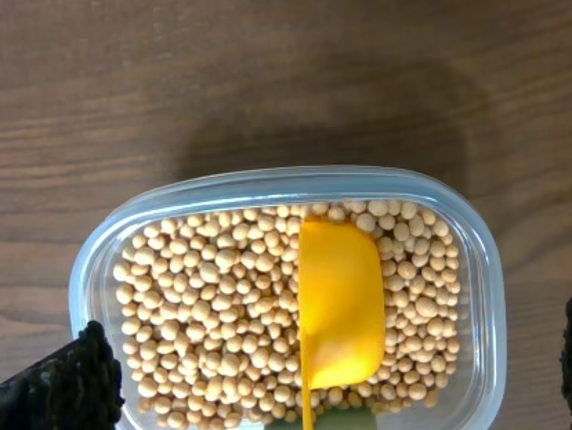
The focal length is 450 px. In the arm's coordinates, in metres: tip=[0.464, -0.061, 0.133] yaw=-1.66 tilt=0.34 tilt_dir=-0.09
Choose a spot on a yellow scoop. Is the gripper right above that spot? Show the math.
Yellow scoop: at (340, 274)
Going straight down, the gripper lands at: (326, 275)
Error right in the picture ≈ 0.005 m
Error up in the picture ≈ 0.000 m
Picture right, in the arm's axes = (cos(yaw), sin(yaw)) = (cos(-1.66), sin(-1.66)) = (-0.089, -0.996)
Picture up, in the arm's axes = (-sin(yaw), cos(yaw)) = (0.996, -0.089)
Move = error right × picture right + error up × picture up = 0.005 × (-0.089, -0.996) + 0.000 × (0.996, -0.089) = (0.000, -0.005) m
New position = tip + move = (0.464, -0.061) + (0.000, -0.005) = (0.464, -0.066) m
Distance to move = √(0.000² + (-0.005)²) = 0.005 m
Lined up (within 0.02 m)? 0.005 < 0.02, so yes
